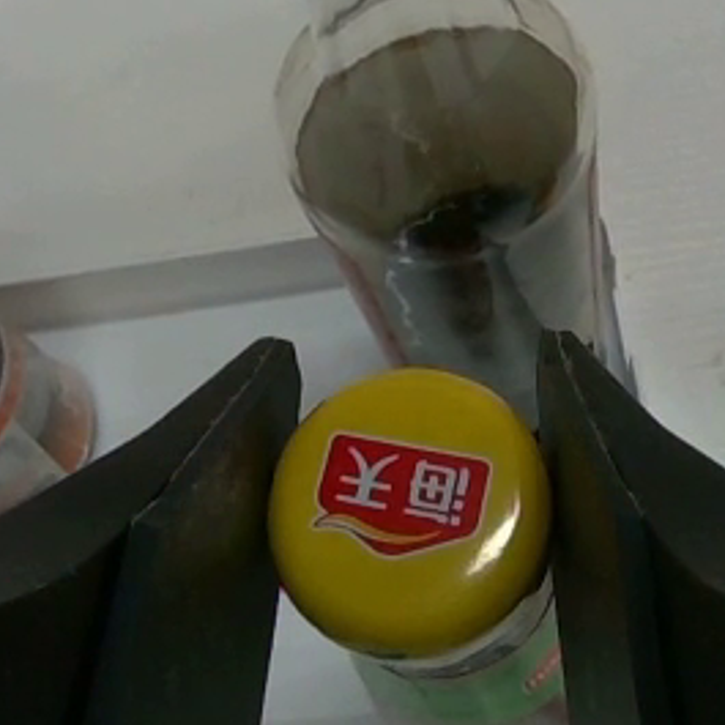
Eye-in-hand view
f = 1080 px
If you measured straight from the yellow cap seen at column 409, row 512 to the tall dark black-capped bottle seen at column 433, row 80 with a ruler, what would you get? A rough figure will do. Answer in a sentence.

It comes to 89 mm.

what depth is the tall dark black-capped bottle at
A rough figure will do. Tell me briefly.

Maybe 183 mm.

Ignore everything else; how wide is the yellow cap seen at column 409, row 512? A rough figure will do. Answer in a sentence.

I'd put it at 30 mm.

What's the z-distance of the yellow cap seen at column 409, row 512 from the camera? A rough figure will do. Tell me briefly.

Roughly 112 mm.

